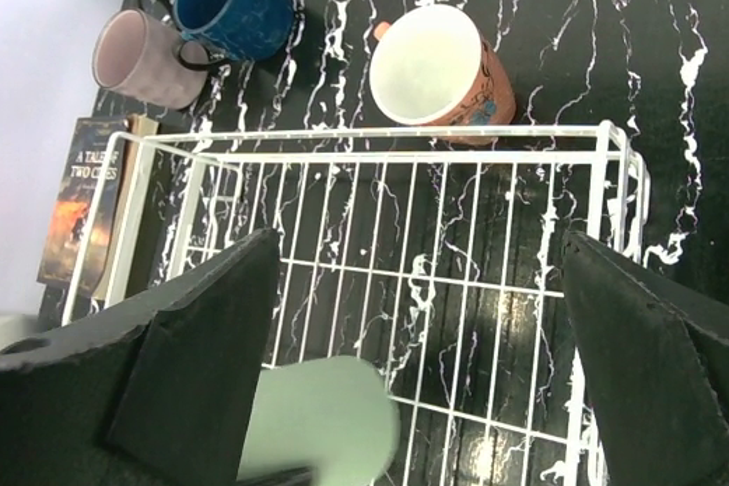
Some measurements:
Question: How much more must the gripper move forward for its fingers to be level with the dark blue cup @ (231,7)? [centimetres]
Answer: 35.8 centimetres

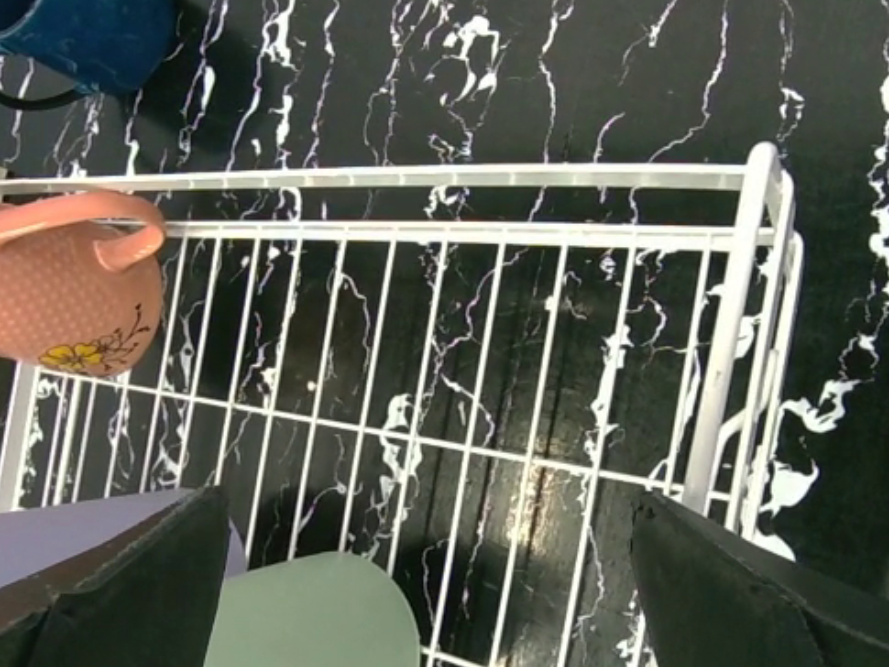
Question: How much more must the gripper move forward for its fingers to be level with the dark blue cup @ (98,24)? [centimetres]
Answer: 36.2 centimetres

